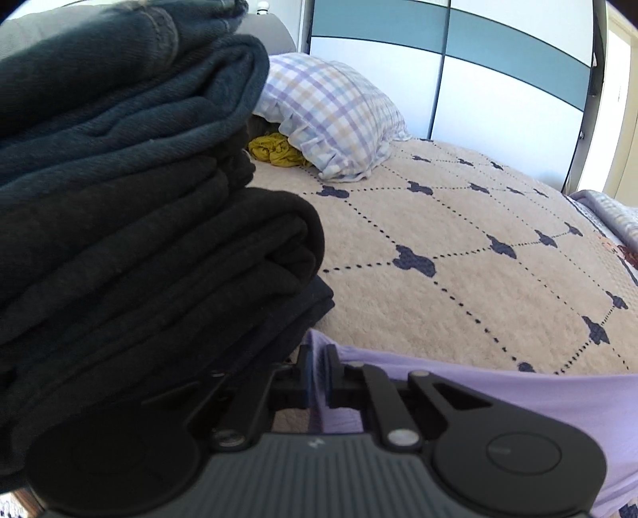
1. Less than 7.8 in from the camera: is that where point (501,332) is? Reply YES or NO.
NO
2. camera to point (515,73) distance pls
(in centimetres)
99.6 cm
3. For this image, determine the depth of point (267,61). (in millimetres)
127 mm
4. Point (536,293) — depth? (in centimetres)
34.8 cm
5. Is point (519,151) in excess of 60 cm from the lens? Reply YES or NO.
YES
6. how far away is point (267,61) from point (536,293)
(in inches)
17.1 in
